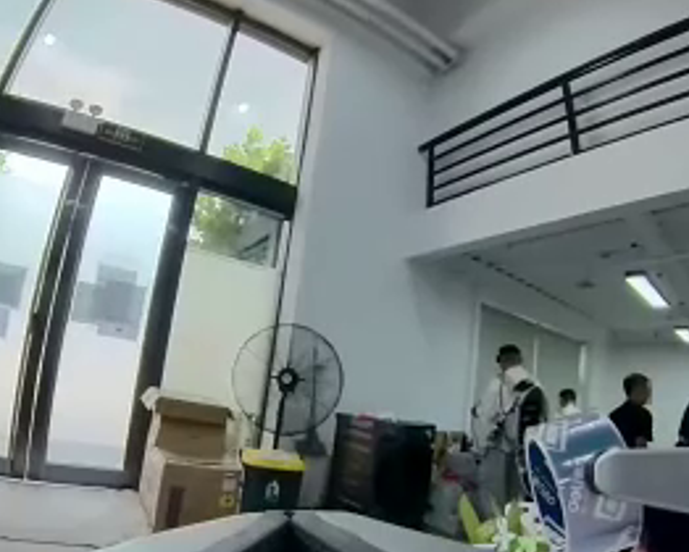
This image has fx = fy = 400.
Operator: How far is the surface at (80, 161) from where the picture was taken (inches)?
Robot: 98.7
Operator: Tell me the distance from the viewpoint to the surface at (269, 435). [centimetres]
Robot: 284.2
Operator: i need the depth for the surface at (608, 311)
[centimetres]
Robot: 526.8
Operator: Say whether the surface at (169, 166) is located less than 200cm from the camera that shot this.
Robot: no
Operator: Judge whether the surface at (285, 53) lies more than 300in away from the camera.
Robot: no
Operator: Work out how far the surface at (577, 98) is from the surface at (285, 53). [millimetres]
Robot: 2694
